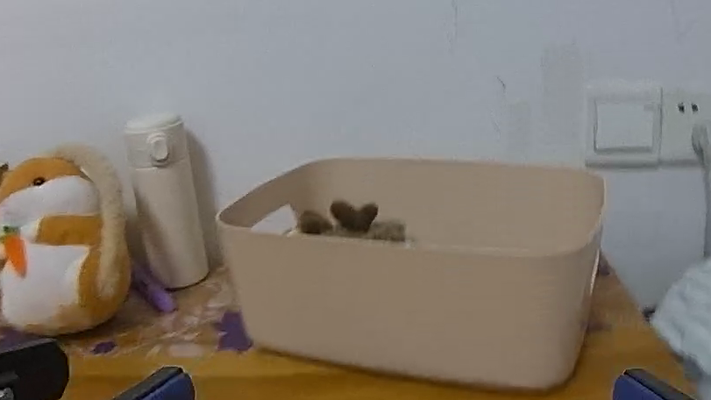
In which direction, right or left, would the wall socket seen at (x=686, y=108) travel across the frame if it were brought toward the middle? Left.
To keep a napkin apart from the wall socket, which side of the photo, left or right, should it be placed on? Left.
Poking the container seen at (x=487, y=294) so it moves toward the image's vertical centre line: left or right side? Right.
